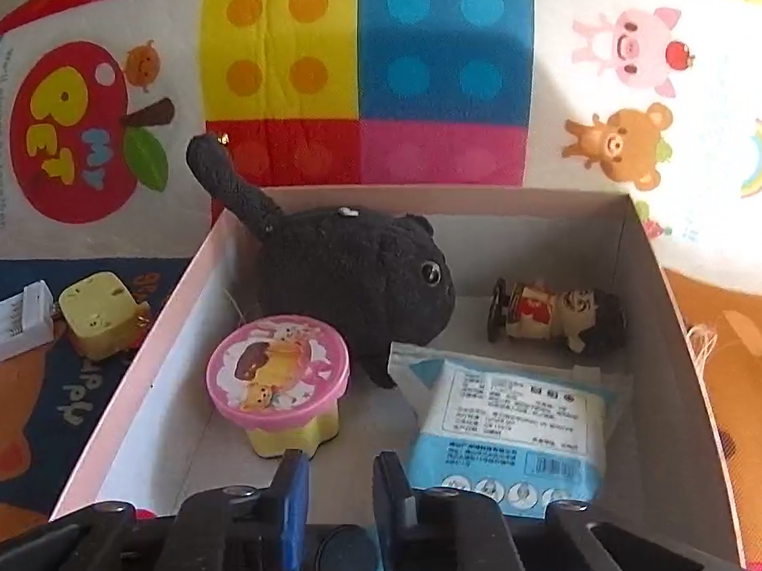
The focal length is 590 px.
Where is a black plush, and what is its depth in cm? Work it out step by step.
Location: (366, 273)
Edge pixels: (190, 169), (444, 328)
Apparent span = √((444 − 190)² + (328 − 169)²) = 300 px
Physical span ≈ 12.9 cm
Distance from the camera = focal length × physical span ÷ apparent span = 590 × 12.9 ÷ 300 = 25.4 cm
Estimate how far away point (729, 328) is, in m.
0.286
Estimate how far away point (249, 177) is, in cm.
36.0
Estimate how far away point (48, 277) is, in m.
0.376
